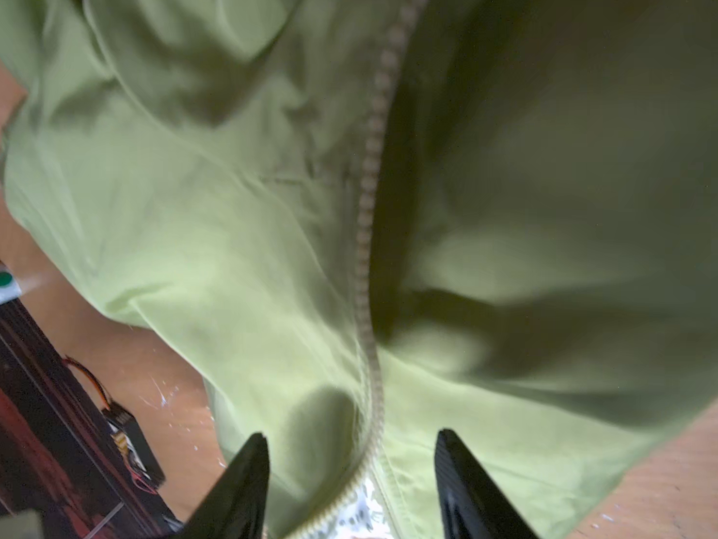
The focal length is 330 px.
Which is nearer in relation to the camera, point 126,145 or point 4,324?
point 126,145

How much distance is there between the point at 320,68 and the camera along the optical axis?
3.06 inches

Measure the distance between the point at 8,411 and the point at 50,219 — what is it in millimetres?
673

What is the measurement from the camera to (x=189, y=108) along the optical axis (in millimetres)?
91

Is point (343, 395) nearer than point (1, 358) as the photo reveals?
Yes

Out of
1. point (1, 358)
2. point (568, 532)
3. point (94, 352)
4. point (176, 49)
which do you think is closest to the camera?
point (176, 49)

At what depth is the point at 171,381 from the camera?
356 mm

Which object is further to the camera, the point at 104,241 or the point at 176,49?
the point at 104,241

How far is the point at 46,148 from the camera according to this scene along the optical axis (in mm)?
123

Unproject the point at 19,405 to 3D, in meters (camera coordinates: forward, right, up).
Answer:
(0.562, -0.604, -0.225)

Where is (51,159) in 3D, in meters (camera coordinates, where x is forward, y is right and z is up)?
(0.124, -0.122, 0.041)

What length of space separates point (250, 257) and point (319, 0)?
2.82 inches

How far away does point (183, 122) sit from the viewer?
92 millimetres

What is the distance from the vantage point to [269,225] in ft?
0.320

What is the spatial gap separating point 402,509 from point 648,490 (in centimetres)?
11.1

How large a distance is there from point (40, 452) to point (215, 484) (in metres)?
0.773

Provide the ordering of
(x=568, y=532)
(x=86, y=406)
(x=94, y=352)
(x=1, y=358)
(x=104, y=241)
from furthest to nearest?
1. (x=86, y=406)
2. (x=1, y=358)
3. (x=94, y=352)
4. (x=568, y=532)
5. (x=104, y=241)

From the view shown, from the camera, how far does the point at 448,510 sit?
68 mm

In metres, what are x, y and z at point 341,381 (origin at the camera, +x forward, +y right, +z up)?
(0.132, -0.007, -0.042)

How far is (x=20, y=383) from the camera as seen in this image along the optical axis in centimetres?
56.9

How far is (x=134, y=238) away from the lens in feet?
0.401

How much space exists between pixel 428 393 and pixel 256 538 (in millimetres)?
74

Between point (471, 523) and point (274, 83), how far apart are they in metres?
0.100
